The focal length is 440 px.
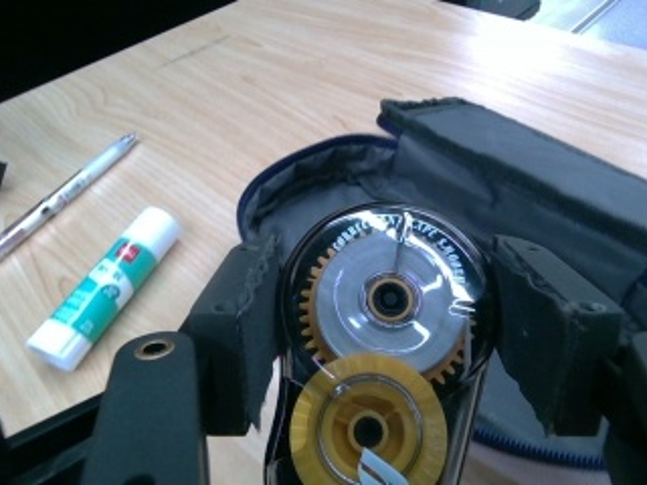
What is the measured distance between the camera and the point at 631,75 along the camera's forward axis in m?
0.35

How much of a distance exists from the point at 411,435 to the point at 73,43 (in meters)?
0.64

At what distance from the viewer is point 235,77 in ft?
1.37

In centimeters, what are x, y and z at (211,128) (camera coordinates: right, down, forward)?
(-9.1, -9.3, 36.5)

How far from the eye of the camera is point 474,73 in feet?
1.25

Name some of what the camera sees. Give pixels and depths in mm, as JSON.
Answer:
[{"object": "correction tape dispenser", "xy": [387, 334], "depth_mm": 86}, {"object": "glue stick", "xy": [106, 289], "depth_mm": 235}, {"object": "open dark pencil case", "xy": [571, 213], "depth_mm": 202}]

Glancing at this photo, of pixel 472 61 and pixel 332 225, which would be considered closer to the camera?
pixel 332 225

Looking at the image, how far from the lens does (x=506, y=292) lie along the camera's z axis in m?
0.09

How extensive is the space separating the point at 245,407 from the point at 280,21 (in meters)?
0.51

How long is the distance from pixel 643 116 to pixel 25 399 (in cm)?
43.5

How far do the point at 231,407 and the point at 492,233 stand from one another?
0.20 meters

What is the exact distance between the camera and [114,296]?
9.31 inches

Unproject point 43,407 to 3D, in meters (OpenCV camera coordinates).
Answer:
(-0.135, 0.080, 0.219)

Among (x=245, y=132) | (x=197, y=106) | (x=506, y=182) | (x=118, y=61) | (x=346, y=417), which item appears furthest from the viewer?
(x=118, y=61)

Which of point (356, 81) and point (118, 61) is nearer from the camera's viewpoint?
point (356, 81)

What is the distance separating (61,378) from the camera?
0.23 meters

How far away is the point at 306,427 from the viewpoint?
7.8 cm

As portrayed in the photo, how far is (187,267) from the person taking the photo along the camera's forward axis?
10.52 inches
